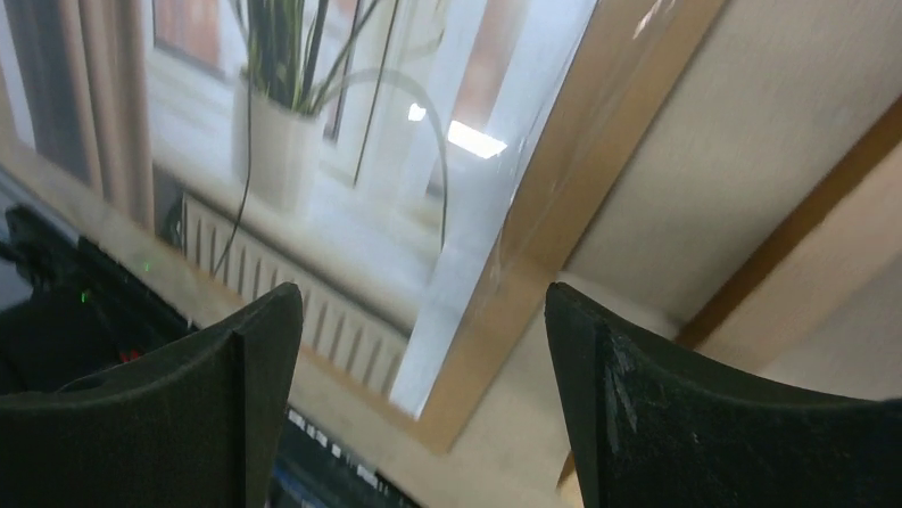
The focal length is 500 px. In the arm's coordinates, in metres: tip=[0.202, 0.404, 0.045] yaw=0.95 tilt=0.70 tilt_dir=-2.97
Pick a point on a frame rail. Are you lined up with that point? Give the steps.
Frame rail: pixel (836, 224)
Spot straight below the gripper: (467, 256)
Gap right in the image ≈ 0.095 m
Gap up in the image ≈ 0.034 m
Image right, in the arm's axes = (cos(yaw), sin(yaw)) = (cos(0.95), sin(0.95)) = (0.582, 0.813)
Image up, in the arm's axes = (-sin(yaw), cos(yaw)) = (-0.813, 0.582)
Move = gap right × image right + gap up × image up = 0.095 × (0.582, 0.813) + 0.034 × (-0.813, 0.582) = (0.028, 0.097) m
New position = tip + move = (0.202, 0.404) + (0.028, 0.097) = (0.230, 0.501) m
Distance to move = √(0.028² + 0.097²) = 0.101 m
Lined up (within 0.02 m)? 0.101 ≥ 0.02, so no
